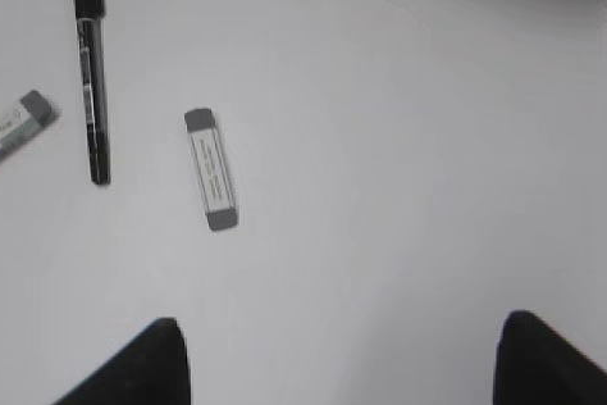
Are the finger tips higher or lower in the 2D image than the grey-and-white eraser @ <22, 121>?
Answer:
In the 2D image, the finger tips appear lower than the grey-and-white eraser @ <22, 121>.
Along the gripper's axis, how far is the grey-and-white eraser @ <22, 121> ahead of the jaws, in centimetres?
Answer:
22.7 centimetres.
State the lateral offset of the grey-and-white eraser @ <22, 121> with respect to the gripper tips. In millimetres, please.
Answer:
Best guess: 163 millimetres to the left.
